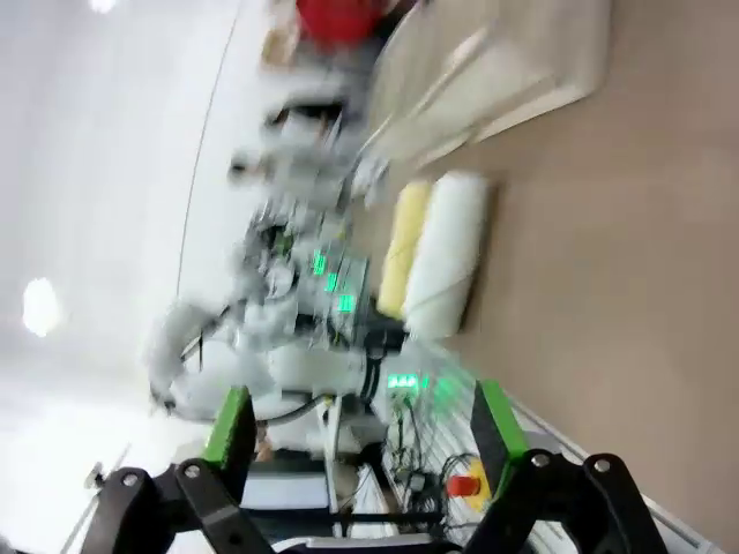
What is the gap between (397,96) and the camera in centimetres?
63.4

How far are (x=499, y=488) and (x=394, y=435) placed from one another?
3.628 feet

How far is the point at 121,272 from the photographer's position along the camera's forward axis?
15.271 ft

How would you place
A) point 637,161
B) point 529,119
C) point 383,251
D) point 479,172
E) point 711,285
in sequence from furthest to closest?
point 383,251
point 479,172
point 529,119
point 637,161
point 711,285

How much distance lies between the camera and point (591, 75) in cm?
34.2

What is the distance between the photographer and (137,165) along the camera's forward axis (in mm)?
4633

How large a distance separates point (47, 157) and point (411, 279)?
229.95 inches

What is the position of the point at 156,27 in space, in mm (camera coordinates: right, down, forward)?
(-2965, -3573, 4421)

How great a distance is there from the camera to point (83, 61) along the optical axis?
13.394ft

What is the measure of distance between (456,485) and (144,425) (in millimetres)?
4422

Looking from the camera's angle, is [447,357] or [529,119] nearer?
[529,119]

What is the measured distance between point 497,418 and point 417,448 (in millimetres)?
984

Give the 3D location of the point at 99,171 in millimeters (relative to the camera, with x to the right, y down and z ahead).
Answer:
(-3496, -1471, 4437)

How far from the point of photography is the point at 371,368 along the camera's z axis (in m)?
1.049

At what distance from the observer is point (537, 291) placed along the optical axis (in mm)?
416

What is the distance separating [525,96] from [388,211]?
711mm

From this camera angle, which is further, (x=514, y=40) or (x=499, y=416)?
(x=514, y=40)

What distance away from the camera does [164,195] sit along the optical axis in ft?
15.714

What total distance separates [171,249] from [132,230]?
0.597m

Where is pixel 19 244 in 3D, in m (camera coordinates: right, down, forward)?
(-4.663, -0.547, 4.077)

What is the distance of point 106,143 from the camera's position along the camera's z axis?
4.439 m

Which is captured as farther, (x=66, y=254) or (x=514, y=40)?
(x=66, y=254)

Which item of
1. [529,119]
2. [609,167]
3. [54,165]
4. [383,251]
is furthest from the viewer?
[54,165]
